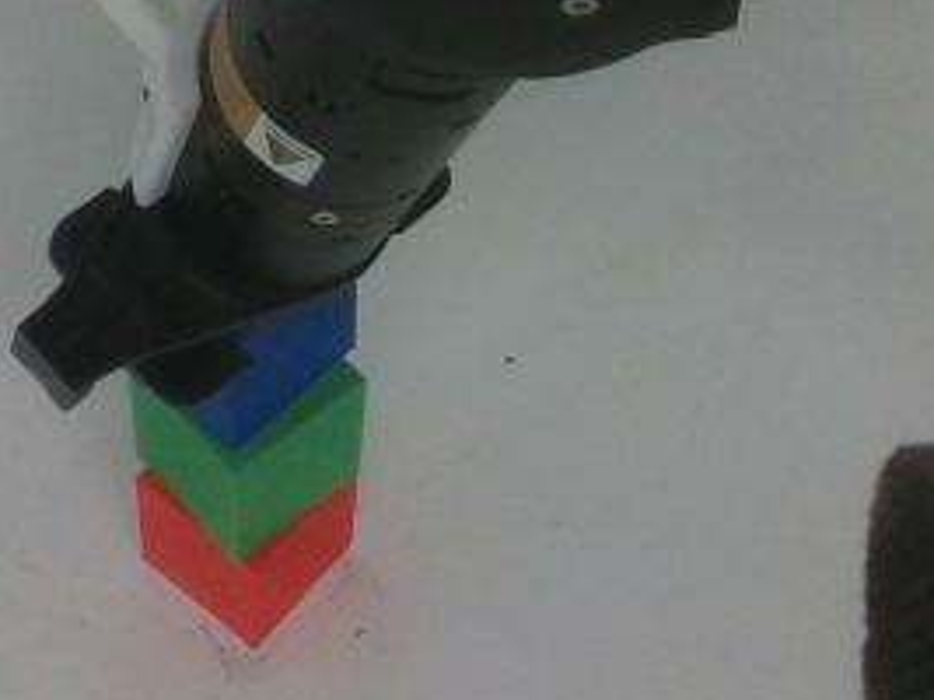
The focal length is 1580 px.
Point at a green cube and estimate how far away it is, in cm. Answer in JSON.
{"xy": [250, 488], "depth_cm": 44.5}
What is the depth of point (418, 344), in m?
0.582
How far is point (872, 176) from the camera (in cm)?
63.7
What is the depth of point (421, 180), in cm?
30.9
